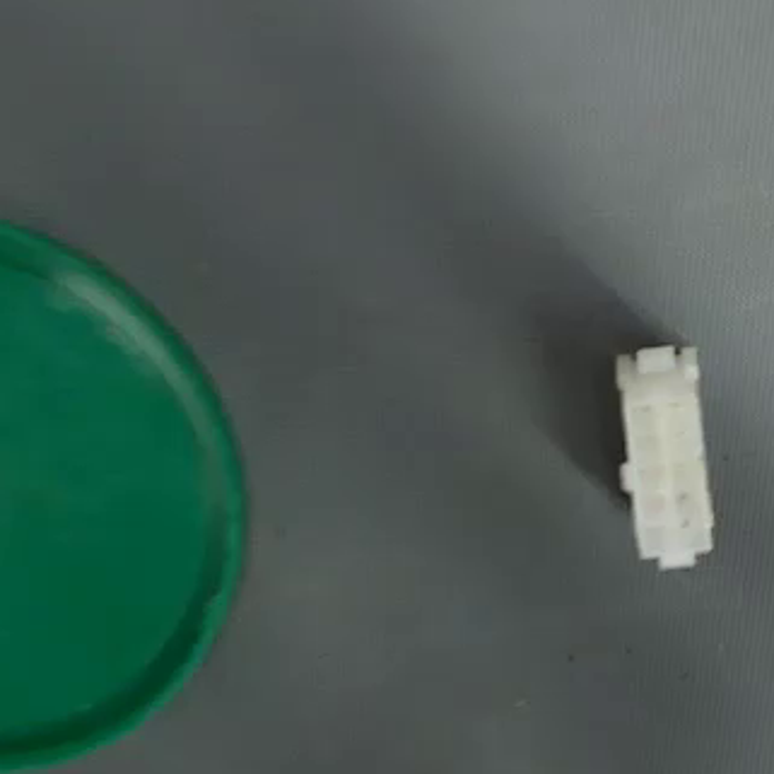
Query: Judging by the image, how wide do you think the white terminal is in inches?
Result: 0.4
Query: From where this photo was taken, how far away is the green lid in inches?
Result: 8.3
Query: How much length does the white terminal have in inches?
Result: 1.2
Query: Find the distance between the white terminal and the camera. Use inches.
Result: 7.8
